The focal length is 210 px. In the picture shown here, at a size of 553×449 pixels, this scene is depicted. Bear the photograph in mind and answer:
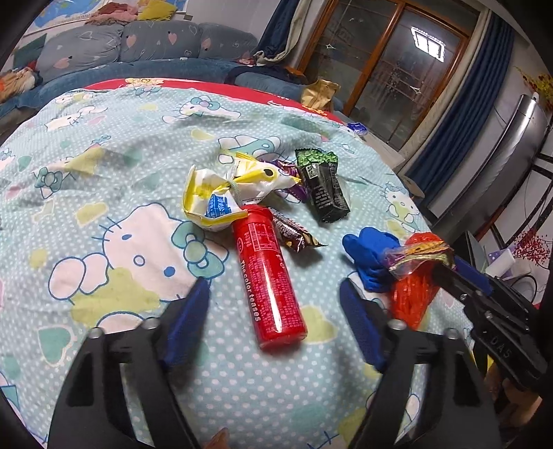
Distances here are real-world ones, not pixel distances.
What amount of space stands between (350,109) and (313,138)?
231.5cm

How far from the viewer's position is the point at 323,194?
19.3 centimetres

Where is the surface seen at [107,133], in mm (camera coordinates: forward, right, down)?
(186, -212, -119)

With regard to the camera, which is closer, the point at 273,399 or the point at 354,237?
the point at 273,399

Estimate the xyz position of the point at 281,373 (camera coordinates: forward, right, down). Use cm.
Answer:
(10.0, 0.4, 8.3)

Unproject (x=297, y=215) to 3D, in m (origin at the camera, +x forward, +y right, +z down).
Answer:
(0.202, 0.021, -0.012)

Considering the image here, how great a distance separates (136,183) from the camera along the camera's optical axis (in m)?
0.155

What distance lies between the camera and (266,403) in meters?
0.085

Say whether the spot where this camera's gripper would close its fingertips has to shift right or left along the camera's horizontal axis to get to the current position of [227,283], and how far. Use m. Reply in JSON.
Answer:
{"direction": "left", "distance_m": 0.030}

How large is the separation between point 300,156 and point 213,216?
11.5 centimetres

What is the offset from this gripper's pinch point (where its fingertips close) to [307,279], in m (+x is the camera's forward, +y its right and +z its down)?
(0.024, 0.024, 0.004)

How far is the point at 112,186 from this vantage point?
0.474ft

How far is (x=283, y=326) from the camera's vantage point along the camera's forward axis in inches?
3.84

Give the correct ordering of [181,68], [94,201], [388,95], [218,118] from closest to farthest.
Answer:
[94,201], [218,118], [181,68], [388,95]

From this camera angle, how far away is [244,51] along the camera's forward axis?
2.086 meters

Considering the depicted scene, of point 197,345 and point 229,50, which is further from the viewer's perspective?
point 229,50

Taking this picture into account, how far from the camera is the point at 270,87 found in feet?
4.847

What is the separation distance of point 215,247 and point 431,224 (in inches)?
91.16

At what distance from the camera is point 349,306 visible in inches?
3.89

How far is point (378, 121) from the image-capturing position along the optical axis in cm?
201.2

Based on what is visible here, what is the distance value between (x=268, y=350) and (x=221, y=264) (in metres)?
0.063

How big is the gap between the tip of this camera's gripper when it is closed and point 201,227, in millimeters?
65

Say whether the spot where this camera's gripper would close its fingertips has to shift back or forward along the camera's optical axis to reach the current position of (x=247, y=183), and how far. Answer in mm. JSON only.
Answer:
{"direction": "forward", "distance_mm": 29}

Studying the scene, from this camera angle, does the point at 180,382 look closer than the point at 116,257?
Yes

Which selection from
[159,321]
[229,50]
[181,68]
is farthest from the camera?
[229,50]

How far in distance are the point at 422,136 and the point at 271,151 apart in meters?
1.993

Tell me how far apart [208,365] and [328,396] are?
72 mm
